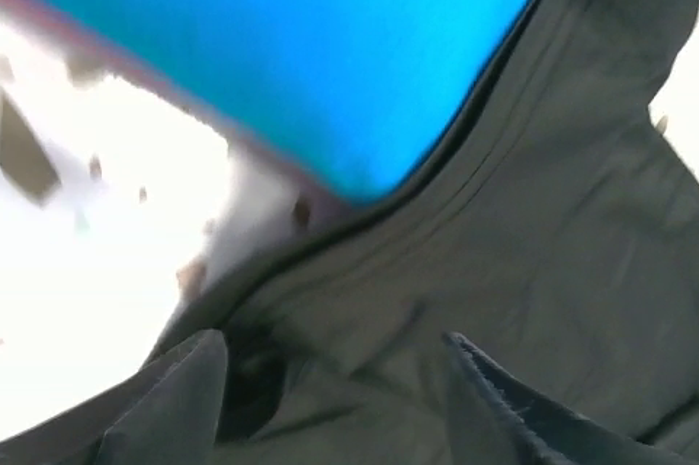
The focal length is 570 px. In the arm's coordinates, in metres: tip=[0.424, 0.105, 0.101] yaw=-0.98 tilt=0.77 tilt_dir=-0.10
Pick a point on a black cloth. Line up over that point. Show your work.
Black cloth: pixel (570, 186)
Spot straight below the gripper: (227, 265)
Offset right in the image: about 0.204 m
Offset up in the image: about 0.011 m
Image right, in the arm's axes = (cos(yaw), sin(yaw)) = (cos(-0.98), sin(-0.98)) = (0.557, -0.830)
Image up, in the arm's axes = (-sin(yaw), cos(yaw)) = (0.830, 0.557)
Move = offset right * image right + offset up * image up = 0.204 * (0.557, -0.830) + 0.011 * (0.830, 0.557) = (0.123, -0.163) m
Goal = tip + move = (0.424, 0.105) + (0.123, -0.163) = (0.547, -0.058) m
Distance to move = sqrt(0.123^2 + (-0.163)^2) = 0.204 m
Lined up already (within 0.02 m)? 0.204 >= 0.02, so no
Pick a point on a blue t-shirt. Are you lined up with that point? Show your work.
Blue t-shirt: pixel (324, 13)
Spot straight below the gripper: (227, 265)
Offset right in the image: about 0.007 m
Offset up in the image: about 0.082 m
Image right, in the arm's axes = (cos(yaw), sin(yaw)) = (cos(-0.98), sin(-0.98)) = (0.557, -0.830)
Image up, in the arm's axes = (-sin(yaw), cos(yaw)) = (0.830, 0.557)
Move = offset right * image right + offset up * image up = 0.007 * (0.557, -0.830) + 0.082 * (0.830, 0.557) = (0.072, 0.040) m
Goal = tip + move = (0.424, 0.105) + (0.072, 0.040) = (0.496, 0.145) m
Distance to move = sqrt(0.072^2 + 0.040^2) = 0.082 m
Lined up (within 0.02 m)? 0.082 >= 0.02, so no
